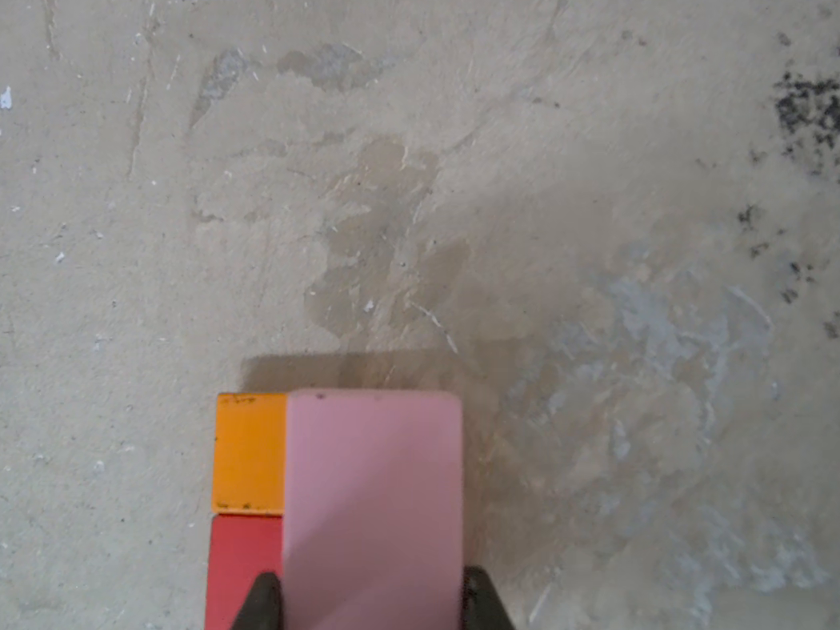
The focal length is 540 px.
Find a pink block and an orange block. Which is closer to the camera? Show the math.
Pink block: pixel (374, 447), depth ≈ 8.4 cm
Orange block: pixel (252, 416), depth ≈ 14.2 cm
Depths: 8.4 < 14.2
Answer: pink block
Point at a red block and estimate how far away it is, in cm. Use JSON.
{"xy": [246, 536], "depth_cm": 13.6}
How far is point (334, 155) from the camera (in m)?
0.17
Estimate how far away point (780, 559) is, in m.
0.12
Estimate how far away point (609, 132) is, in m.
0.15
